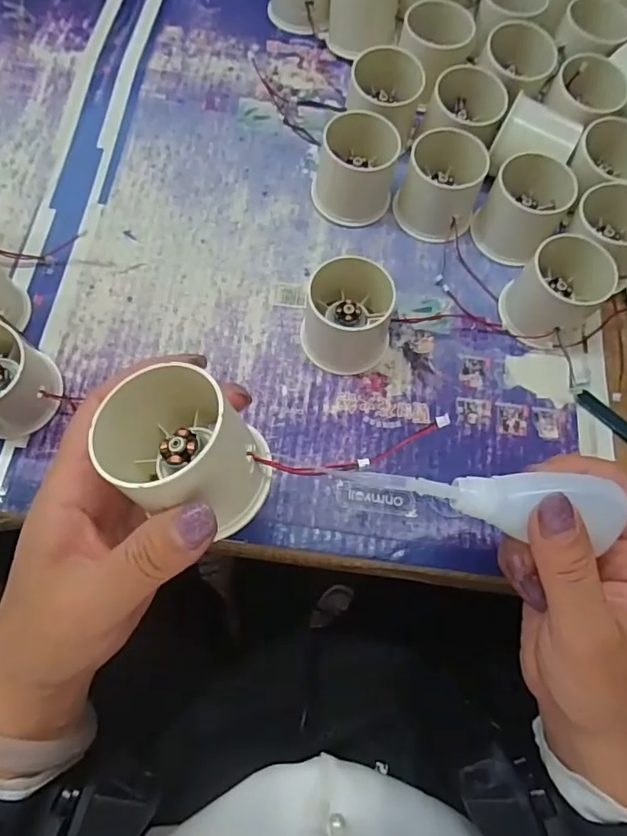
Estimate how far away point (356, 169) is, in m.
0.366
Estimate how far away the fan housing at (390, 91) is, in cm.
40.3
